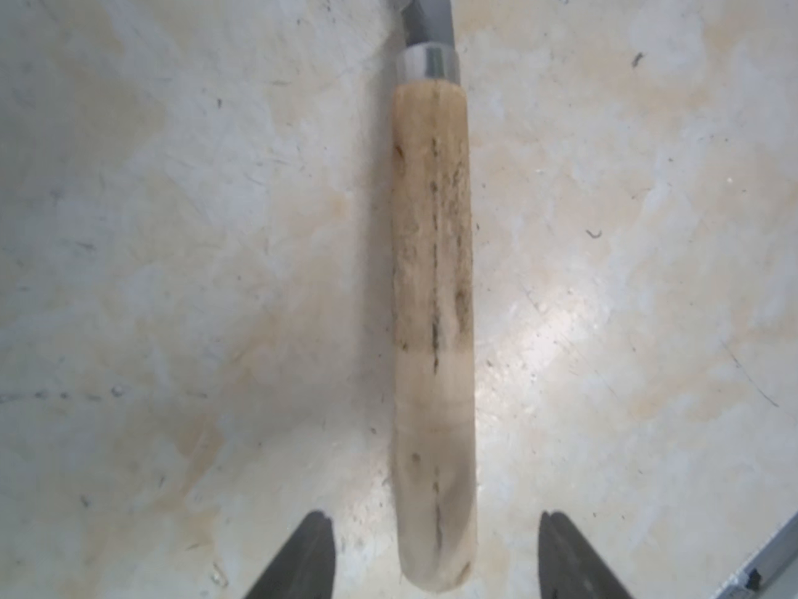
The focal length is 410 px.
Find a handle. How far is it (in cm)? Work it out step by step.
Pixel: (432, 191)
Edge pixels: (433, 79), (434, 590)
Span in the image = √((434 − 433)² + (590 − 79)²) = 511 px
Actual span ≈ 12.8 cm
Distance from the camera = focal length × actual span / span in the image = 410 × 12.8 / 511 = 10.3 cm
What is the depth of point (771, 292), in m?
0.148
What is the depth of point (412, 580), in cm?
11.8
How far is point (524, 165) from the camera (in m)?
0.126
